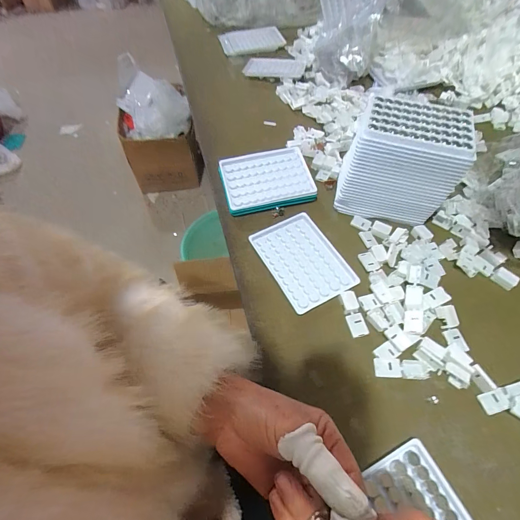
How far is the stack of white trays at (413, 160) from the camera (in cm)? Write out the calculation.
Opposite edges: (348, 151), (468, 171)
Physical size ≈ 16.5 cm
Size in the image = √((468 − 348)² + (171 − 151)²) = 122 px
Focal length ≈ 300 px
Depth = focal length × physical size ÷ size in the image = 300 × 16.5 ÷ 122 = 40.6 cm
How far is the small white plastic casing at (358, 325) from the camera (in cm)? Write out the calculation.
Opposite edges: (352, 313), (361, 336)
Physical size ≈ 3.0 cm
Size in the image = √((361 − 352)² + (336 − 313)²) = 25 px
Depth = focal length × physical size ÷ size in the image = 300 × 3.0 ÷ 25 = 36.0 cm
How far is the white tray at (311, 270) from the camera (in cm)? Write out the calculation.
Opposite edges: (277, 223), (329, 301)
Physical size ≈ 12.4 cm
Size in the image = √((329 − 277)² + (301 − 223)²) = 94 px
Depth = focal length × physical size ÷ size in the image = 300 × 12.4 ÷ 94 = 39.6 cm
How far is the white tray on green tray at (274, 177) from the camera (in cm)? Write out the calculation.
Opposite edges: (223, 190), (310, 172)
Physical size ≈ 13.5 cm
Size in the image = √((310 − 223)² + (190 − 172)²) = 89 px
Depth = focal length × physical size ÷ size in the image = 300 × 13.5 ÷ 89 = 45.5 cm
